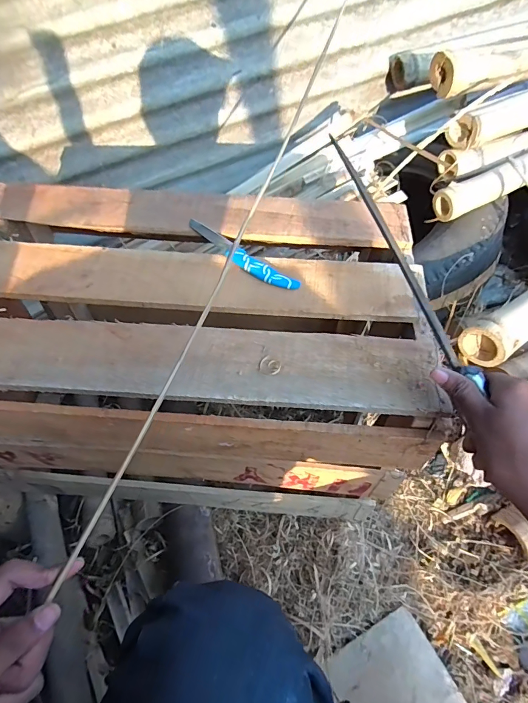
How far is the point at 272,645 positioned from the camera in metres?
0.24

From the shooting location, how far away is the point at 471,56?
77.0 cm

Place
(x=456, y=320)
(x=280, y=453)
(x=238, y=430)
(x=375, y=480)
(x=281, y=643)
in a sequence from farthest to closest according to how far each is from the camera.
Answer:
(x=456, y=320) > (x=375, y=480) > (x=280, y=453) > (x=238, y=430) > (x=281, y=643)

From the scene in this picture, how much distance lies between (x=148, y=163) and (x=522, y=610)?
1131 millimetres

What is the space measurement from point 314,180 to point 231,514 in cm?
71.7

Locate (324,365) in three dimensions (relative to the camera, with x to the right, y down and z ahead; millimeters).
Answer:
(61, 15, 390)

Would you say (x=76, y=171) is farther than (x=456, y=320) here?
Yes

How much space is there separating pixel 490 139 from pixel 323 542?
2.690 feet

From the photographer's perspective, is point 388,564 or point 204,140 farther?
point 204,140

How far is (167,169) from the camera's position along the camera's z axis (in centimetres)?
94.0

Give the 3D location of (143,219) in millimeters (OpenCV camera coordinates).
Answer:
(-160, -174, 530)

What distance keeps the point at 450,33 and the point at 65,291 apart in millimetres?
1099

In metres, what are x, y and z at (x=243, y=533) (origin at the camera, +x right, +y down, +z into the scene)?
(-0.035, 0.305, 0.637)

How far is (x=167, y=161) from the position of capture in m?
0.94

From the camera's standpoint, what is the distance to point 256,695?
210 mm

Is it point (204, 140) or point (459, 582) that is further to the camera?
point (204, 140)

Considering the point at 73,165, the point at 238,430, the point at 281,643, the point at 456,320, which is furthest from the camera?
the point at 73,165

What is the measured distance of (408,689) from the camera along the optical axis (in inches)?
21.12

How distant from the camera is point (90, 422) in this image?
396 mm

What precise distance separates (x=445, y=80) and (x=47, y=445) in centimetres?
93.7

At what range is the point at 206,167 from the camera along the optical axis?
0.98m

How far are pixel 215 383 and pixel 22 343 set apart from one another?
0.20 metres

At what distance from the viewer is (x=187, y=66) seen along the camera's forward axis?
846mm
